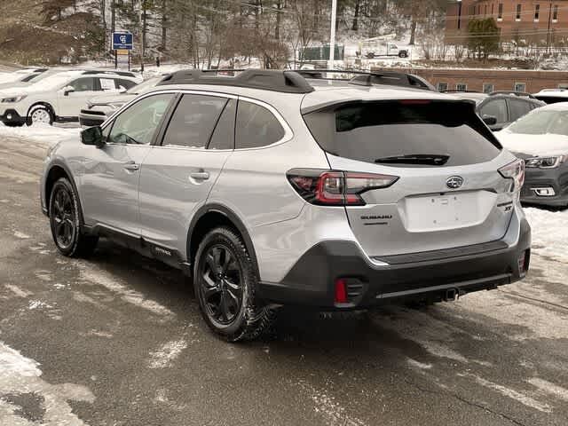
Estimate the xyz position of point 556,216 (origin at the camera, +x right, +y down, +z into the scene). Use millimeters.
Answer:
(3640, 42, 9453)

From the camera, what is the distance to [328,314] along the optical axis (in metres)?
4.04

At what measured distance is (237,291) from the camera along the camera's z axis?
445cm

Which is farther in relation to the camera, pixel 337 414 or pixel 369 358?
pixel 369 358

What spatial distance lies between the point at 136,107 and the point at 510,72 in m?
67.0

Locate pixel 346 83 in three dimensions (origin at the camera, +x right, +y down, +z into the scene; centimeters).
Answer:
(42, -87, 476)

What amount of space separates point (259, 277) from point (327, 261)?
21.1 inches

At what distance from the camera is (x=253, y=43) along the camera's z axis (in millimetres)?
52406

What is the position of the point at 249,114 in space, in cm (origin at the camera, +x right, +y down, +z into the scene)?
(-22, -64, 459)

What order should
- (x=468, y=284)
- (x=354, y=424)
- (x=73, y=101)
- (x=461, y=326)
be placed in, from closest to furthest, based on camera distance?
(x=354, y=424) < (x=468, y=284) < (x=461, y=326) < (x=73, y=101)

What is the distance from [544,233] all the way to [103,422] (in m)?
6.41

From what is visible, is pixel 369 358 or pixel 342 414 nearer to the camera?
pixel 342 414

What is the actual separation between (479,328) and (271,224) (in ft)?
6.31

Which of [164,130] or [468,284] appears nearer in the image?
[468,284]

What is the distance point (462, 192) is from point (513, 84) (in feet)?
225

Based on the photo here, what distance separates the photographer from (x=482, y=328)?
5055 millimetres

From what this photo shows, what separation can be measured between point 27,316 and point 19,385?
1.17m

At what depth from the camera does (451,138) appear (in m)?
4.36

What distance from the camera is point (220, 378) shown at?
407cm

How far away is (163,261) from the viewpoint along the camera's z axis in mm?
5246

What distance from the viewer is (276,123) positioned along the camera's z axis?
14.1ft

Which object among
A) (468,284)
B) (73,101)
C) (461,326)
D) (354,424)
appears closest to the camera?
(354,424)

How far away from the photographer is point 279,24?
7969 cm
